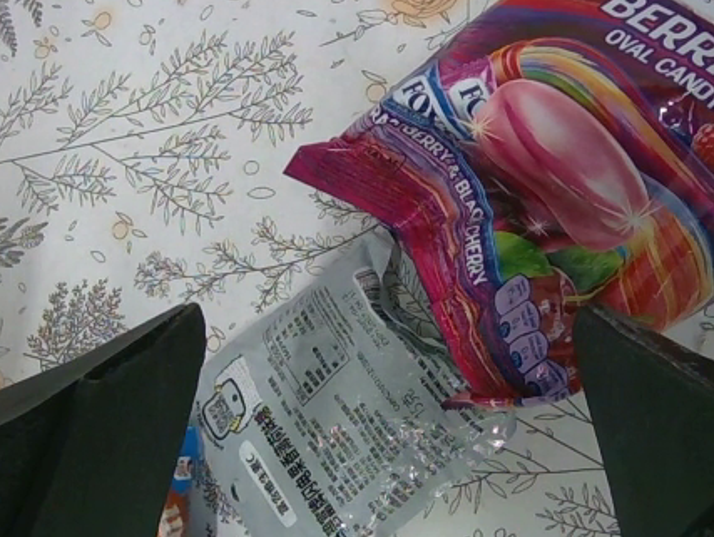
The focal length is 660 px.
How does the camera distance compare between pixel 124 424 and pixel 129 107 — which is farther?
pixel 129 107

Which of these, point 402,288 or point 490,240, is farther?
point 402,288

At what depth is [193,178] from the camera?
0.849 feet

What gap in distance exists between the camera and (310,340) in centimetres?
21.7

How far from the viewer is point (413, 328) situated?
0.661 ft

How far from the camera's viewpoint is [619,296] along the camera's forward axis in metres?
0.152

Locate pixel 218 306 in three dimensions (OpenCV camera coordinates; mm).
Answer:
(-51, 14, 247)

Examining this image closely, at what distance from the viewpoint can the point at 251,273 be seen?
0.800 feet

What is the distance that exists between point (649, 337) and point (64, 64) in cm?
27.4

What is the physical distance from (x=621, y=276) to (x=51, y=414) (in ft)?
0.406

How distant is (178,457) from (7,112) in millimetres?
231

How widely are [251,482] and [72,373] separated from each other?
135 mm

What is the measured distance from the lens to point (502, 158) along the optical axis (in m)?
0.173

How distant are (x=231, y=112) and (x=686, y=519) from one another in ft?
0.701

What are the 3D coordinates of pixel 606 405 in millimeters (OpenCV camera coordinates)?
(49, 27, 128)

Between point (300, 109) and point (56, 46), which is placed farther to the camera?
point (56, 46)

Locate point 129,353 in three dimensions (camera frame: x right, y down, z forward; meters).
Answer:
(-0.038, 0.014, 0.113)

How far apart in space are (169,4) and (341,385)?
17.9 centimetres

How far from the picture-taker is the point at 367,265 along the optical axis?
0.701ft

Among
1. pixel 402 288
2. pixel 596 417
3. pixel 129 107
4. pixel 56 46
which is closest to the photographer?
pixel 596 417

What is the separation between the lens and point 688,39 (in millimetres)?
155

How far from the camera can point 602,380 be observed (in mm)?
129

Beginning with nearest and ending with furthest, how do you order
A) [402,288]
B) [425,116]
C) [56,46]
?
[425,116] → [402,288] → [56,46]
